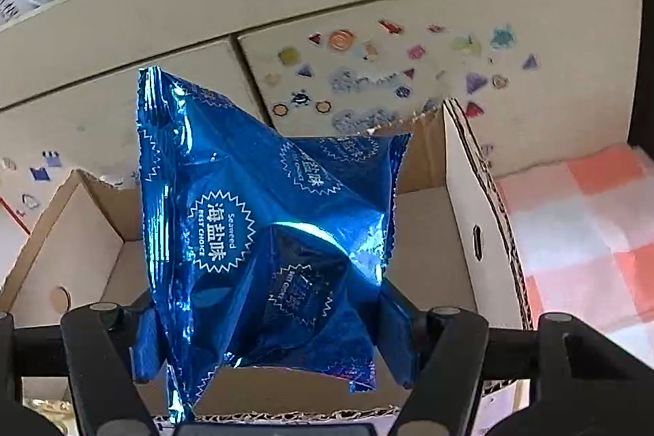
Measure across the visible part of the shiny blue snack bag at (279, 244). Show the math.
Real size ≈ 6.2 cm
Opposite edges: (144, 243), (393, 245)
Size in the image = √((393 - 144)² + (245 - 243)²) = 249 px
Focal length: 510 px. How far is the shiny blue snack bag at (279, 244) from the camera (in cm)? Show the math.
Depth = focal length × real size / size in the image = 510 × 6.2 / 249 = 12.7 cm
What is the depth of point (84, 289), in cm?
34.6
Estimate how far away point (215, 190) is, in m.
0.120
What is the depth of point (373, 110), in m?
0.322
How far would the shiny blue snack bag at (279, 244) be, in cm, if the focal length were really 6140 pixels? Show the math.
Depth = focal length × real size / size in the image = 6140 × 6.2 / 249 = 152.9 cm
